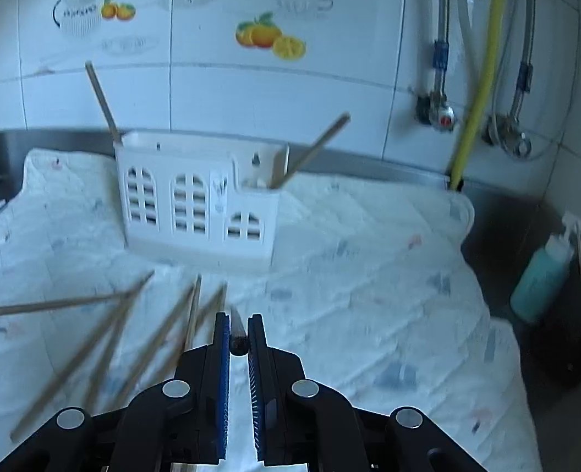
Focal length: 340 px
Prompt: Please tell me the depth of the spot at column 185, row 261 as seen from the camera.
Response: 15.6 in

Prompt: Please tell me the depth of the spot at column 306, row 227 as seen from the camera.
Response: 20.1 in

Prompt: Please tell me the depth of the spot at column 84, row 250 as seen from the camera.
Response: 15.2 in

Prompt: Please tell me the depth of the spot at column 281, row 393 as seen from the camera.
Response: 3.2 in

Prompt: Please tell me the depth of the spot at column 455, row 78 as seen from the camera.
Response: 16.5 in

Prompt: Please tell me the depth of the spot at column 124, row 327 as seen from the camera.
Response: 11.7 in

